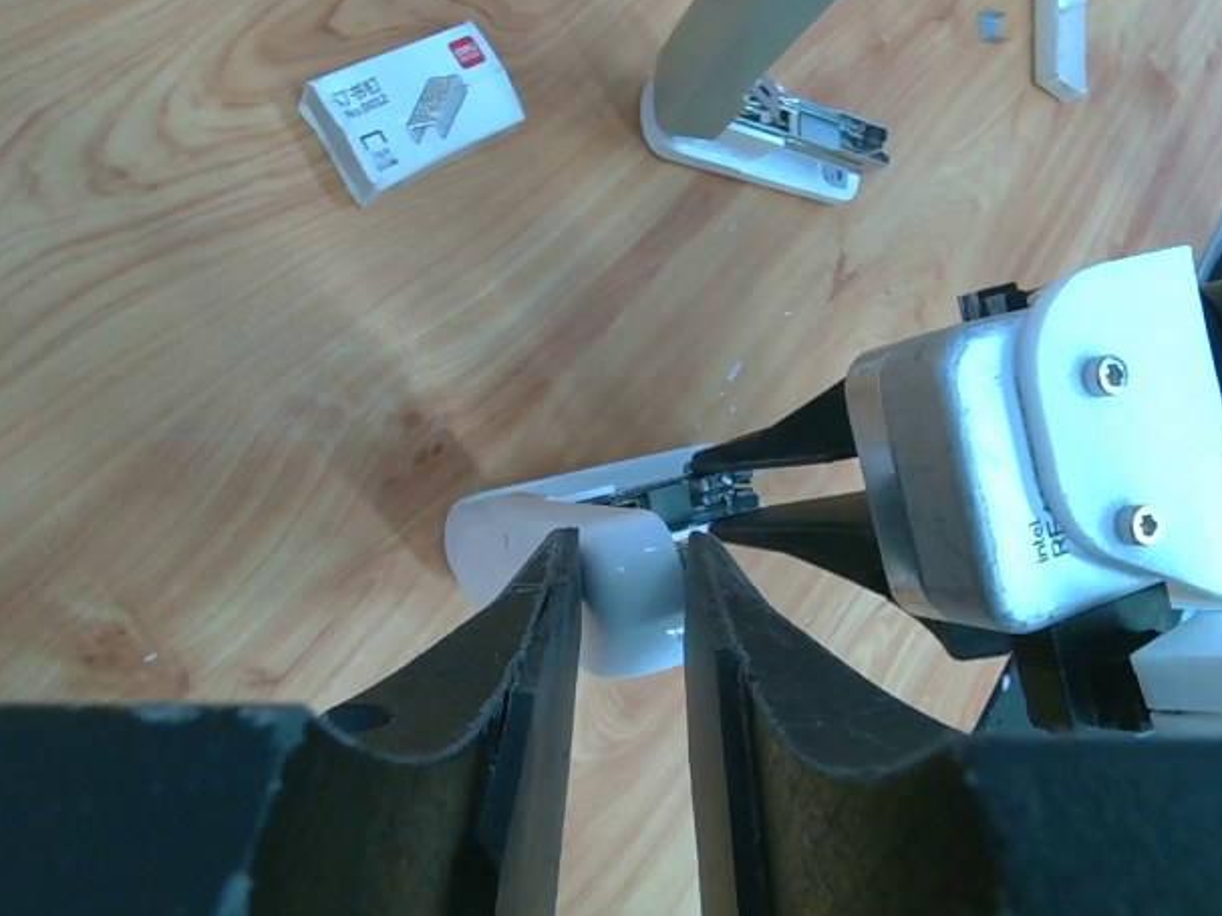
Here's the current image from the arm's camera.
1. How wide is the small white box at (x=419, y=103) where the fingers would close on it? Report lengths in centimetres. No need to be exact. Answer in JSON.
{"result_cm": 3}
2. If you measured the small white box at (x=419, y=103) with a tape, what would you get along its longest side? Report lengths in centimetres. No need to be exact. Answer in JSON.
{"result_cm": 6}
